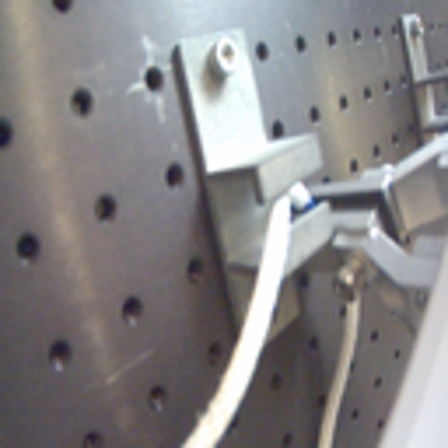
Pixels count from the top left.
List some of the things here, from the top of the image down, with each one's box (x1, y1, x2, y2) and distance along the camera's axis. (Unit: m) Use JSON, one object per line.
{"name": "metal bracket", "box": [402, 14, 448, 144], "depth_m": 0.214}
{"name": "metal bracket", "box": [175, 32, 332, 336], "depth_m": 0.105}
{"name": "silver hex bolt", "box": [206, 38, 238, 80], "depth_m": 0.117}
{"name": "white cable", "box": [318, 294, 360, 448], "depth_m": 0.167}

